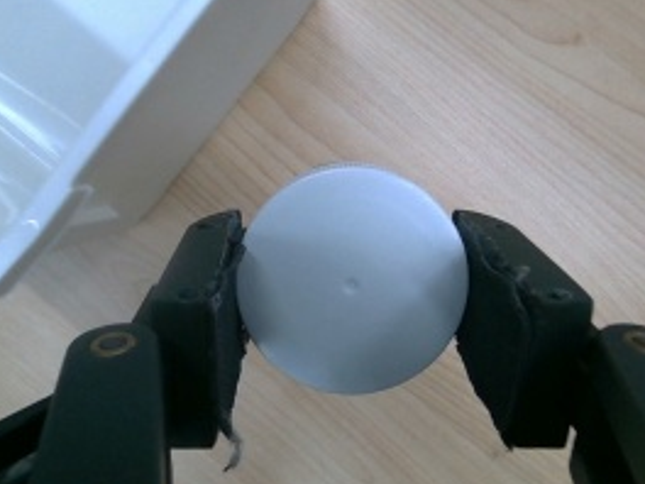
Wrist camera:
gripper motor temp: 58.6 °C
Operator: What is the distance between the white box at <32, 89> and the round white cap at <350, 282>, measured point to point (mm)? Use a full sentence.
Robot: The segment joining the white box at <32, 89> and the round white cap at <350, 282> has a length of 230 millimeters.
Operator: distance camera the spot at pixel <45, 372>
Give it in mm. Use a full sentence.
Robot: The spot at pixel <45, 372> appears at a camera distance of 266 millimeters.
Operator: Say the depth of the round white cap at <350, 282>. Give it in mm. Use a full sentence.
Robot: The z-distance from the camera to the round white cap at <350, 282> is 93 millimeters.
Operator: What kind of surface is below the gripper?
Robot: It's a light brown surface with a wood-grain pattern.
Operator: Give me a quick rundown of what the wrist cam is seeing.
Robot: A two-fingered gripper is holding a round, pale grey lidded object, seen from straight above. A white plastic bin or tray sits at the upper left. Everything is over a light wood-grain surface.
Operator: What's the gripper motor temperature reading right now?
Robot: The gripper motor is reading 58.6 °C.
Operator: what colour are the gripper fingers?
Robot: Black
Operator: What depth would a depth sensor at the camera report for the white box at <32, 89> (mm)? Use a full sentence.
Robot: Along the camera's viewing axis, the white box at <32, 89> is 250 millimeters out.
